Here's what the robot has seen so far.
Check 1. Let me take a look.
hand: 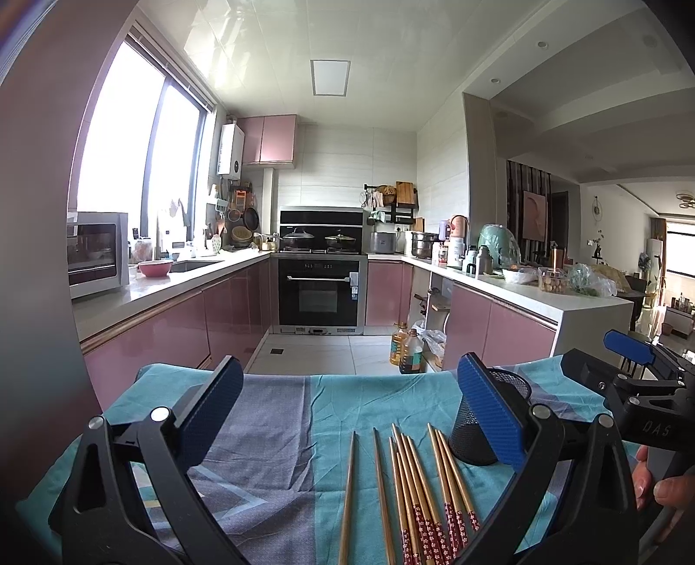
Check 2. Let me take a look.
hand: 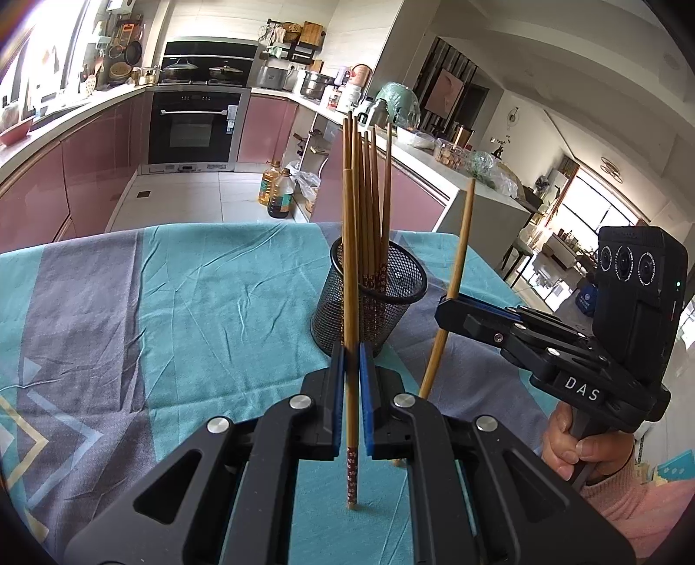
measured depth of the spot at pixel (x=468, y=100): 3.24 m.
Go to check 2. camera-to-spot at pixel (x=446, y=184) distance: 0.71 m.
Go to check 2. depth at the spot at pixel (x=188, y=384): 0.18 m.
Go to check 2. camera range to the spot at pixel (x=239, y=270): 0.29 m.
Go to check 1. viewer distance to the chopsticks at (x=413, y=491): 0.21 m.
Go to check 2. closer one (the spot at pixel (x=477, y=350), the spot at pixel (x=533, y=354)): The spot at pixel (x=533, y=354).
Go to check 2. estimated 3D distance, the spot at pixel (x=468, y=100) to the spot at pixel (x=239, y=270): 4.57 m.
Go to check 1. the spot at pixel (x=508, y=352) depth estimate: 0.88 m.
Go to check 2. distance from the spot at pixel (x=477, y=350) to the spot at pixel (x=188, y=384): 0.34 m.
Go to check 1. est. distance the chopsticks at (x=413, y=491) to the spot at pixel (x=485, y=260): 1.40 m.
